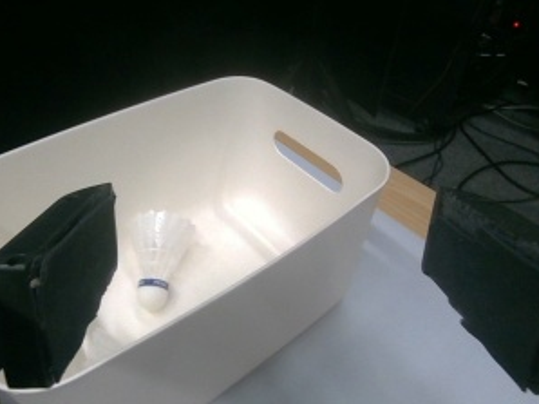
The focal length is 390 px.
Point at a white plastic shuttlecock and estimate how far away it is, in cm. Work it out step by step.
Location: (163, 230)
Edges: (137, 295), (169, 212)
Size in the image = sqrt((169 - 137)^2 + (295 - 212)^2) = 89 px
True size: about 7.7 cm
Distance = focal length * true size / size in the image = 390 * 7.7 / 89 = 33.7 cm
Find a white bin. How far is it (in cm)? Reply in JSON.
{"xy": [225, 154], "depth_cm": 39.4}
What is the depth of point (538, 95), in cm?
157.8
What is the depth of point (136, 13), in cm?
117.3
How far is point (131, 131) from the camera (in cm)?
32.0
